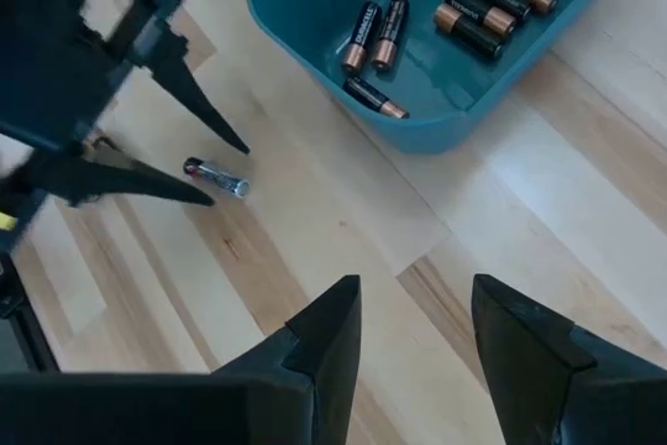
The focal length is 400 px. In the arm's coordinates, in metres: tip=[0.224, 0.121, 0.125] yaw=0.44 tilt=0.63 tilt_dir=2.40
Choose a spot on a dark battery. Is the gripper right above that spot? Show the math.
Dark battery: at (451, 20)
Going straight down, the gripper lands at: (453, 307)
Error right in the picture ≈ 0.007 m
Error up in the picture ≈ 0.178 m
Picture right, in the arm's axes = (cos(yaw), sin(yaw)) = (cos(0.44), sin(0.44)) = (0.905, 0.426)
Picture up, in the arm's axes = (-sin(yaw), cos(yaw)) = (-0.426, 0.905)
Move = error right * picture right + error up * picture up = 0.007 * (0.905, 0.426) + 0.178 * (-0.426, 0.905) = (-0.069, 0.164) m
Goal = tip + move = (0.224, 0.121) + (-0.069, 0.164) = (0.155, 0.285) m
Length of the move = sqrt((-0.069)^2 + 0.164^2) = 0.178 m
Lined up (within 0.02 m)? 0.178 >= 0.02, so no
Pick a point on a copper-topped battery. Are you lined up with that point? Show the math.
Copper-topped battery: at (368, 19)
Going straight down, the gripper lands at: (453, 307)
Error right in the picture ≈ -0.048 m
Error up in the picture ≈ 0.189 m
Picture right, in the arm's axes = (cos(yaw), sin(yaw)) = (cos(0.44), sin(0.44)) = (0.905, 0.426)
Picture up, in the arm's axes = (-sin(yaw), cos(yaw)) = (-0.426, 0.905)
Move = error right * picture right + error up * picture up = -0.048 * (0.905, 0.426) + 0.189 * (-0.426, 0.905) = (-0.124, 0.151) m
Goal = tip + move = (0.224, 0.121) + (-0.124, 0.151) = (0.100, 0.272) m
Length of the move = sqrt((-0.124)^2 + 0.151^2) = 0.195 m
Lined up (within 0.02 m)? 0.195 >= 0.02, so no
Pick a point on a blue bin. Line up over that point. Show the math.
Blue bin: at (442, 84)
Going straight down, the gripper lands at: (453, 307)
Error right in the picture ≈ -0.001 m
Error up in the picture ≈ 0.141 m
Picture right, in the arm's axes = (cos(yaw), sin(yaw)) = (cos(0.44), sin(0.44)) = (0.905, 0.426)
Picture up, in the arm's axes = (-sin(yaw), cos(yaw)) = (-0.426, 0.905)
Move = error right * picture right + error up * picture up = -0.001 * (0.905, 0.426) + 0.141 * (-0.426, 0.905) = (-0.061, 0.127) m
Goal = tip + move = (0.224, 0.121) + (-0.061, 0.127) = (0.163, 0.248) m
Length of the move = sqrt((-0.061)^2 + 0.127^2) = 0.141 m
Already lined up (within 0.02 m)? 0.141 >= 0.02, so no
